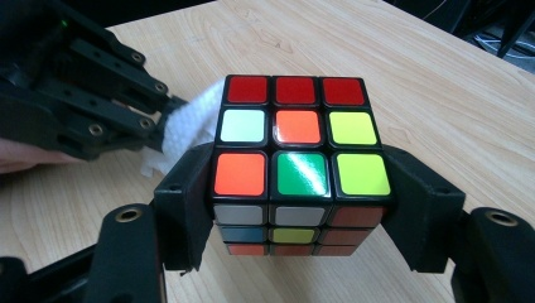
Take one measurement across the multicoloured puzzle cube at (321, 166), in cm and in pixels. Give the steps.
True size: about 5.3 cm
Edges: (212, 166), (384, 166)
Size in pixels = 384 - 212 = 172 px
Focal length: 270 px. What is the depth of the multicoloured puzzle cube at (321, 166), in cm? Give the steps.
Distance = focal length * true size / size in pixels = 270 * 5.3 / 172 = 8.3 cm
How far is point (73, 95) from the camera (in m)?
0.120
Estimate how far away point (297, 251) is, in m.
0.111
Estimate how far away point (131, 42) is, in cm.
30.6
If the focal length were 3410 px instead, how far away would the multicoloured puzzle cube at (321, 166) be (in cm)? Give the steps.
Distance = focal length * true size / size in pixels = 3410 * 5.3 / 172 = 105.1 cm
